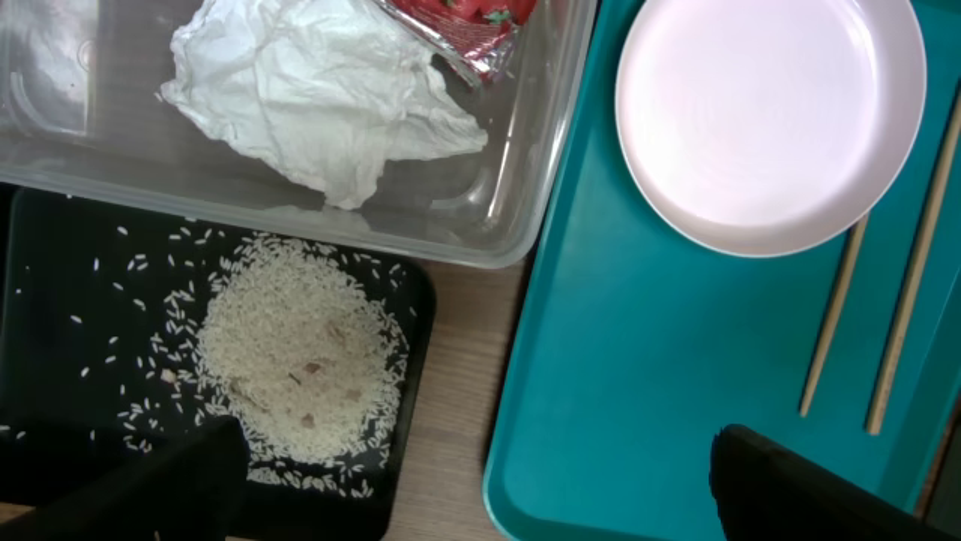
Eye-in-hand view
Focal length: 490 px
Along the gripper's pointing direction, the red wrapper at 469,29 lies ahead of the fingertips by 21.5 centimeters.
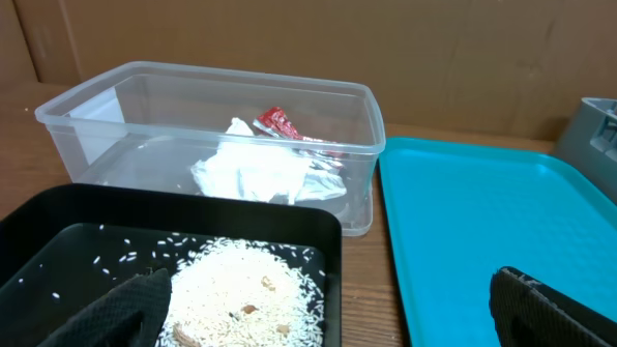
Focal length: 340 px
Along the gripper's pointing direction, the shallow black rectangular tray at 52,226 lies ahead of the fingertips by 17.4 centimeters.
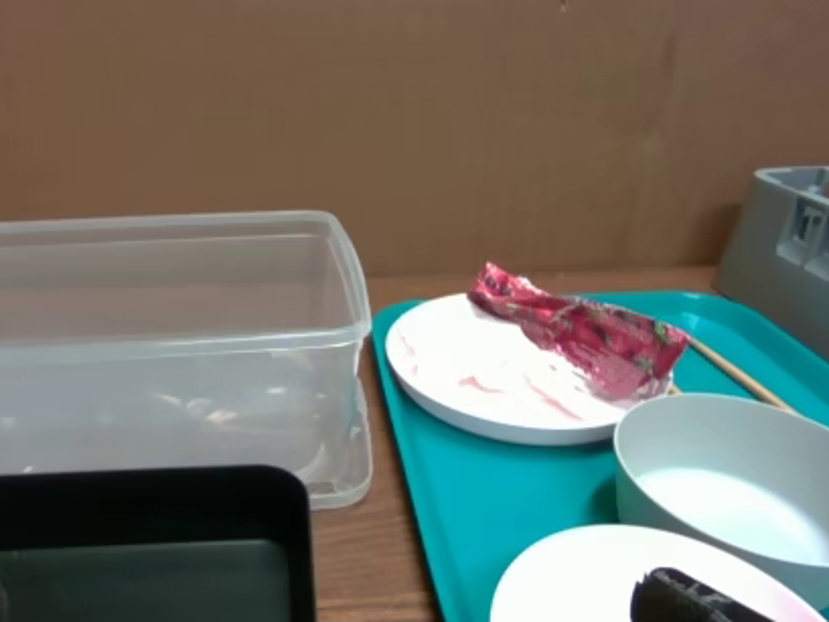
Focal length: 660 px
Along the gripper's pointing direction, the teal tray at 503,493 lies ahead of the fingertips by 21.9 centimeters.
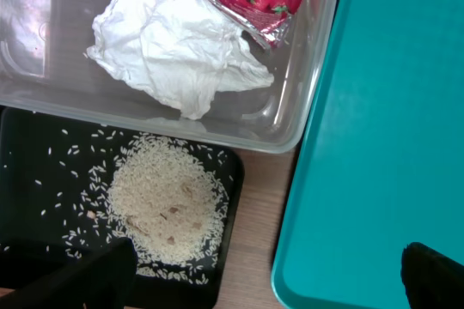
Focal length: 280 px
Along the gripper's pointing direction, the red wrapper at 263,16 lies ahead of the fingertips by 21.5 centimeters.
